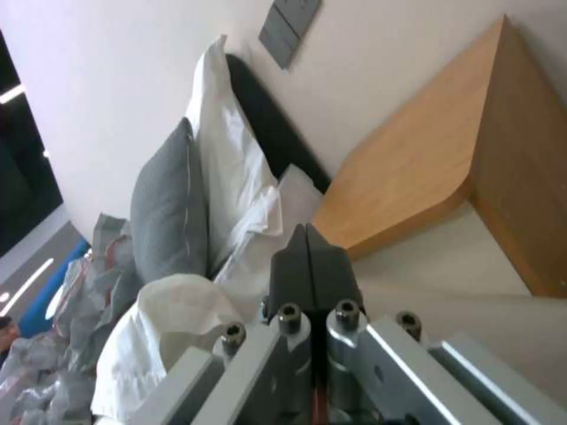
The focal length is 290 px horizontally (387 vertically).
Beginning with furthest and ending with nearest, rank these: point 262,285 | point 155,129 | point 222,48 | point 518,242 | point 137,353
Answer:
point 155,129 → point 222,48 → point 262,285 → point 137,353 → point 518,242

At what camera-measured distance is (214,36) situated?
80.2 cm

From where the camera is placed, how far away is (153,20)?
2.956 ft

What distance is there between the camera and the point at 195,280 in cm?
50.7

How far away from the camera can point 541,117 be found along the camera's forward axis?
40.5 centimetres

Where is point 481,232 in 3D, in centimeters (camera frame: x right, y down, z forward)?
(20.4, 1.5, 29.5)

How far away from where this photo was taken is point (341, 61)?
644 millimetres

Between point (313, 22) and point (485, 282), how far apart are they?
1.677 ft

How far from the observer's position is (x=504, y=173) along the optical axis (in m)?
0.311

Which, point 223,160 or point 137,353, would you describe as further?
point 223,160

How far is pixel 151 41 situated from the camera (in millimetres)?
964

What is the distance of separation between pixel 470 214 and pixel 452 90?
8.22 inches

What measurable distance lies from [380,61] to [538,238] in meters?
0.391

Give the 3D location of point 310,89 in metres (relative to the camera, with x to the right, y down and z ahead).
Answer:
(0.067, -0.235, 0.725)

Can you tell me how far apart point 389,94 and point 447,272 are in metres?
0.372

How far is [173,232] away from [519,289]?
635mm

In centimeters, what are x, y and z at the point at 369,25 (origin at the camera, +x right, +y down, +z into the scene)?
(17.1, -28.2, 57.2)

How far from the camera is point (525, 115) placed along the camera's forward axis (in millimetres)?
378

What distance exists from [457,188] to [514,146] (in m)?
0.134

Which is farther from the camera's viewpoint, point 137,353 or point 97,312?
point 97,312

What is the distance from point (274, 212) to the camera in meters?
0.686

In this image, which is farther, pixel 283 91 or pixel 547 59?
pixel 283 91

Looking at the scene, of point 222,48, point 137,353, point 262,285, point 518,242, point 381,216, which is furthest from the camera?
point 222,48
